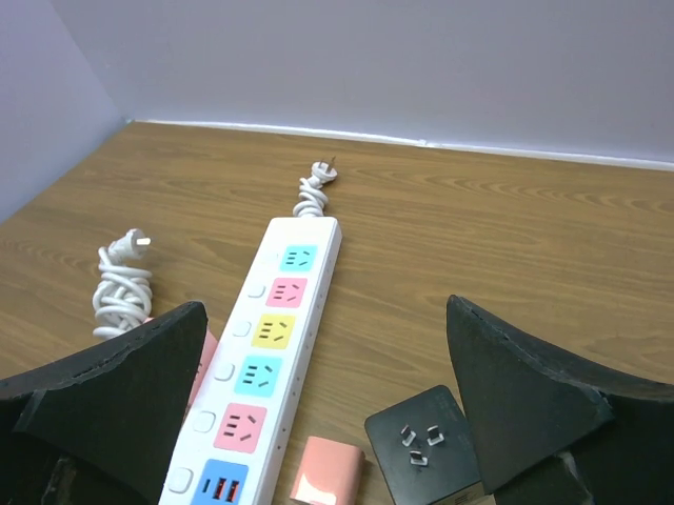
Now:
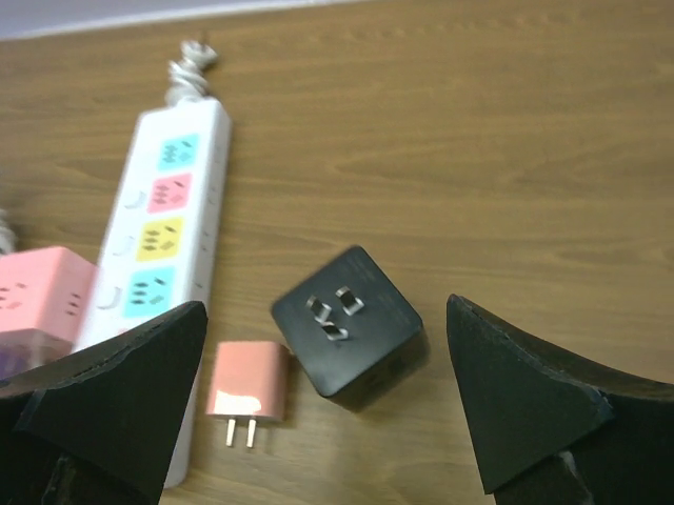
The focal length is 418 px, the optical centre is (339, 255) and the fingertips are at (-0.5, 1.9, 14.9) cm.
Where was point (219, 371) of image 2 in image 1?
[305, 461]
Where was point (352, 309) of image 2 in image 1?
[434, 442]
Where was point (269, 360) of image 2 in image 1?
[350, 462]
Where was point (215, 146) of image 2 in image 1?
[328, 259]
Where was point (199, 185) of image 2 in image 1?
[312, 291]
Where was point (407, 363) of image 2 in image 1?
[469, 499]
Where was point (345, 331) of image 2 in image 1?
[426, 460]
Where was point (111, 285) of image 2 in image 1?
[228, 361]
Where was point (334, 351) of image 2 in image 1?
[414, 475]
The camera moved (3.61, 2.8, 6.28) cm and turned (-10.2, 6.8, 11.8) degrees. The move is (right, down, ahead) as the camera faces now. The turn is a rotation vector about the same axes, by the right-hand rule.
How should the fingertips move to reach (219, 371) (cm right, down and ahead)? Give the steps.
Same point in image 1: (305, 461)
Lens distortion: small
With the camera's turn undone = (305, 461) rotated by (10.2, -6.8, -11.8) degrees = (292, 384)
Parallax in x = 292 - 219 = 73 px
Pixels from centre = 292 - 339 = -47 px
Depth = (focal length * move right - pixels from centre * move ahead) / parallax = (418 * 3.61 - (-47) * 6.28) / 73 = (1508.98 - (-295.16)) / 73 = 1804.14 / 73 = 24.7 cm
Right of the camera = (x - centre x) * depth / focal length = (219 - 339) * 24.7 / 418 = -7.1 cm
Down from the camera = (y - centre y) * depth / focal length = (371 - 255) * 24.7 / 418 = 6.9 cm
From the fingertips = (right, down, depth) - fingertips = (-7.1, 6.9, 24.7) - (-0.5, 1.9, 14.9) = (-6.6, 5.0, 9.8) cm
Would the fingertips close on that exact spot? no
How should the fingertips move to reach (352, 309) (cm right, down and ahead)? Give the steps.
Same point in image 1: (434, 442)
Lens distortion: small
With the camera's turn undone = (434, 442) rotated by (10.2, -6.8, -11.8) degrees = (405, 340)
Parallax in x = 405 - 352 = 53 px
Pixels from centre = 405 - 339 = 66 px
Depth = (focal length * move right - pixels from centre * move ahead) / parallax = (418 * 3.61 - 66 * 6.28) / 53 = (1508.98 - 414.48) / 53 = 1094.5 / 53 = 20.7 cm
Right of the camera = (x - centre x) * depth / focal length = (352 - 339) * 20.7 / 418 = 0.6 cm
Down from the camera = (y - centre y) * depth / focal length = (309 - 255) * 20.7 / 418 = 2.7 cm
From the fingertips = (right, down, depth) - fingertips = (0.6, 2.7, 20.7) - (-0.5, 1.9, 14.9) = (1.1, 0.8, 5.8) cm
Would the fingertips close on that exact spot? no
